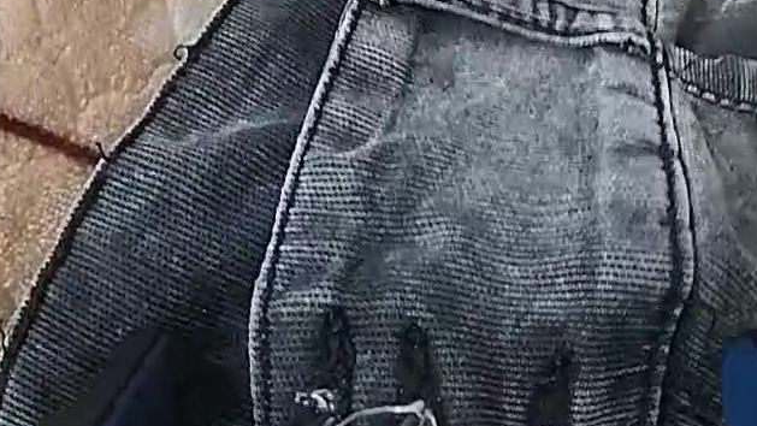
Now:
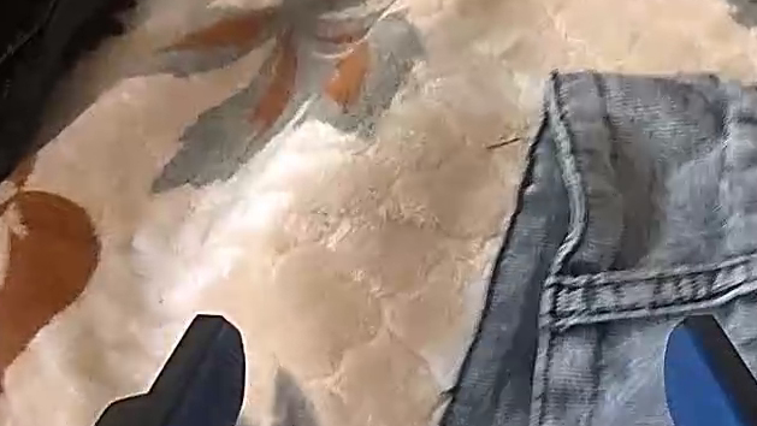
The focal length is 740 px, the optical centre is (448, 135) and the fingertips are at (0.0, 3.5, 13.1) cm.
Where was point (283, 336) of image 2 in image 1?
out of view
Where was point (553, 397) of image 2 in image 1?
[347, 76]
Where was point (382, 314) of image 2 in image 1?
out of view
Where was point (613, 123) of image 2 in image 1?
out of view
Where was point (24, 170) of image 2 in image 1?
out of view
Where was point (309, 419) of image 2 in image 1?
out of view
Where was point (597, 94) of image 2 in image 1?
out of view
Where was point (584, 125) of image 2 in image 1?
out of view
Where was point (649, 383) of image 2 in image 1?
[490, 100]
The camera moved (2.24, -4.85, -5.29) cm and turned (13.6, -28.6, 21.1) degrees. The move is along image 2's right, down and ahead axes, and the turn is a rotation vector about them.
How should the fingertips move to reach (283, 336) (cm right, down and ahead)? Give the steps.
In image 1: out of view, so can't triangulate
Depth ≈ 20.9 cm
Right of the camera ≈ -4.9 cm
Down from the camera ≈ 5.9 cm
Offset = (right, down, depth) - fingertips = (-4.9, 5.9, 20.9) - (0.0, 3.5, 13.1) = (-4.9, 2.4, 7.8) cm
If I closed now, would that point be between the fingertips? no
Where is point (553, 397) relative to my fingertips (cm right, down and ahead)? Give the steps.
In image 1: (347, 76)
Lens distortion: small
With the camera's turn undone = (347, 76) rotated by (-13.6, 28.6, -21.1) degrees = (742, 225)
Shift in x = 742 - 553 = 189 px
Pixels from centre = 742 - 448 = 294 px
Depth = (focal length * move right - pixels from centre * move ahead) / shift = (740 * 2.24 - 294 * (-5.29)) / 189 = (1657.6 - (-1555.26)) / 189 = 3212.86 / 189 = 17.0 cm
Right of the camera ≈ 2.5 cm
Down from the camera ≈ 6.3 cm
Offset = (right, down, depth) - fingertips = (2.5, 6.3, 17.0) - (0.0, 3.5, 13.1) = (2.5, 2.8, 3.9) cm
If I closed now, would that point be between the fingertips? no
